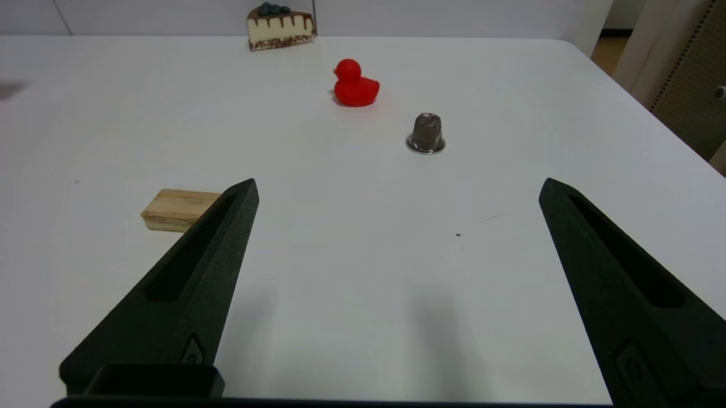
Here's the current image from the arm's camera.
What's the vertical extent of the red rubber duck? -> 4.0 cm
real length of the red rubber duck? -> 5.4 cm
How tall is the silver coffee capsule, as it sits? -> 3.0 cm
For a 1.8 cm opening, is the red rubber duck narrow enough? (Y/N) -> N
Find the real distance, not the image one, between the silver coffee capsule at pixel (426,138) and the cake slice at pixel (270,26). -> 33.6 cm
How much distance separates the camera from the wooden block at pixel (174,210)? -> 25.8 cm
